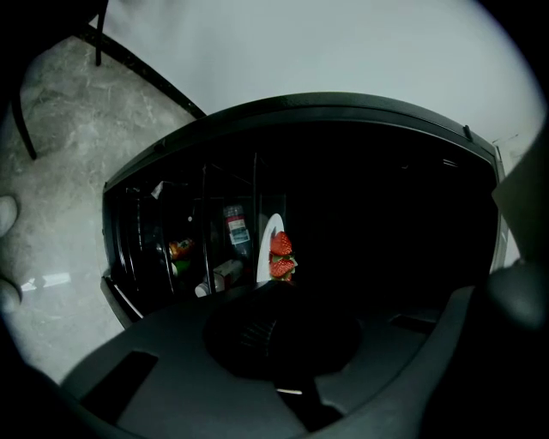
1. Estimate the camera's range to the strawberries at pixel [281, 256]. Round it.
approximately 18 cm
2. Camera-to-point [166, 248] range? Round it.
approximately 22 cm
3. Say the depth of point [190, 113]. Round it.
approximately 65 cm
